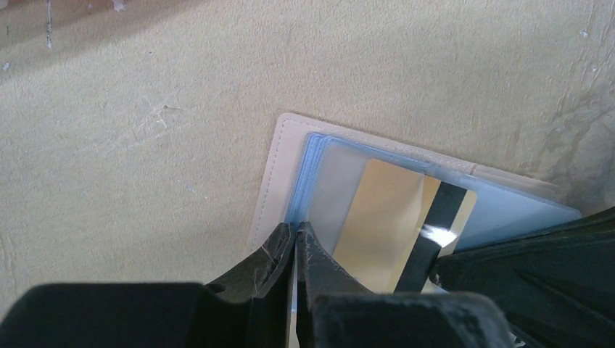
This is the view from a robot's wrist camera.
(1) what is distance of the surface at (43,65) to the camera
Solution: 13.0 cm
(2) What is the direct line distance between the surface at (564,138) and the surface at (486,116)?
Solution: 5.0 cm
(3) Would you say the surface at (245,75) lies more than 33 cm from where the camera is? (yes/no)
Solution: no
